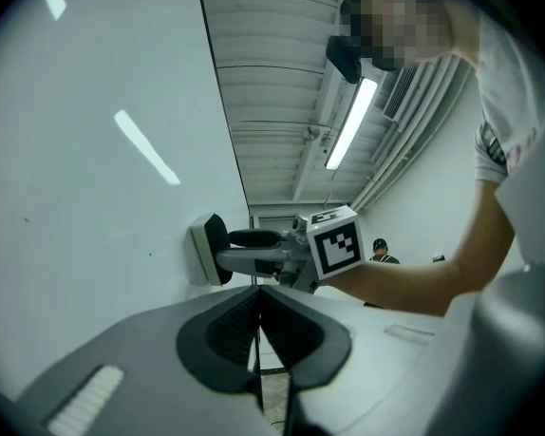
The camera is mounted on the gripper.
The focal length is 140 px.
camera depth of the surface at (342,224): 0.15 metres
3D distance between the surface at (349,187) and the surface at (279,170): 1.35 metres
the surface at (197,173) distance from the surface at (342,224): 0.21 metres
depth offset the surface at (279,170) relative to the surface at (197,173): 1.87 metres
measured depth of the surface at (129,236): 0.07 metres
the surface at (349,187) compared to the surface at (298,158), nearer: The surface at (298,158)
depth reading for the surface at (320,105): 1.22 metres
